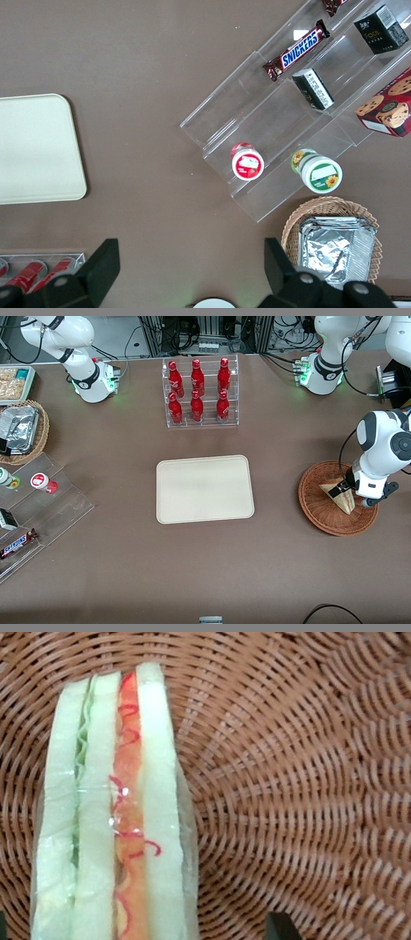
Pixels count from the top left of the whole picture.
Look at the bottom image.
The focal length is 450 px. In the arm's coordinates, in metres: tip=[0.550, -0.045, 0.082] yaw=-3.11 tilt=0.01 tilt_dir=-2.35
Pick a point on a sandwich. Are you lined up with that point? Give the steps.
Sandwich: at (112, 863)
Going straight down, the gripper lands at: (139, 920)
Offset right in the image ~ -0.007 m
Offset up in the image ~ 0.028 m
Image right, in the arm's axes = (cos(yaw), sin(yaw)) = (cos(-3.11), sin(-3.11)) = (-1.000, -0.032)
Image up, in the arm's axes = (-sin(yaw), cos(yaw)) = (0.032, -1.000)
Move = offset right * image right + offset up * image up = -0.007 * (-1.000, -0.032) + 0.028 * (0.032, -1.000) = (0.008, -0.028) m
New position = tip + move = (0.550, -0.045) + (0.008, -0.028) = (0.558, -0.073) m
Length of the move = sqrt(0.008**2 + (-0.028)**2) = 0.029 m
Lined up (within 0.02 m)? 0.029 >= 0.02, so no
